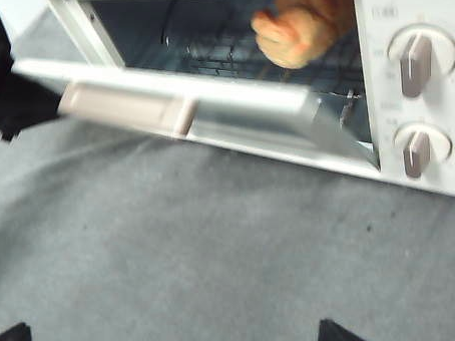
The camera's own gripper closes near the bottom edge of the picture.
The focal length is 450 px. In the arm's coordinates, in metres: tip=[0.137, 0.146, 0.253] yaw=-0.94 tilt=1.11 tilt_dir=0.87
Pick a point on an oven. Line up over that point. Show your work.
Oven: at (388, 107)
Spot straight below the gripper: below the picture
Error right in the picture: about 0.097 m
Error up in the picture: about 0.200 m
Picture right, in the arm's axes = (cos(yaw), sin(yaw)) = (cos(-0.94), sin(-0.94)) = (0.590, -0.808)
Picture up, in the arm's axes = (-sin(yaw), cos(yaw)) = (0.808, 0.590)
Move = error right * picture right + error up * picture up = 0.097 * (0.590, -0.808) + 0.200 * (0.808, 0.590) = (0.219, 0.040) m
Goal = tip + move = (0.137, 0.146) + (0.219, 0.040) = (0.356, 0.186) m
Distance to move = sqrt(0.219^2 + 0.040^2) = 0.223 m
Lined up before the move (within 0.02 m)? 0.223 >= 0.02, so no
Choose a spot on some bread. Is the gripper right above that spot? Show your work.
Bread: at (314, 18)
Spot straight below the gripper: below the picture
Error right in the picture: about 0.070 m
Error up in the picture: about 0.274 m
Picture right, in the arm's axes = (cos(yaw), sin(yaw)) = (cos(-0.94), sin(-0.94)) = (0.590, -0.808)
Picture up, in the arm's axes = (-sin(yaw), cos(yaw)) = (0.808, 0.590)
Move = error right * picture right + error up * picture up = 0.070 * (0.590, -0.808) + 0.274 * (0.808, 0.590) = (0.263, 0.105) m
Goal = tip + move = (0.137, 0.146) + (0.263, 0.105) = (0.400, 0.251) m
Distance to move = sqrt(0.263^2 + 0.105^2) = 0.283 m
Lined up (within 0.02 m)? 0.283 >= 0.02, so no
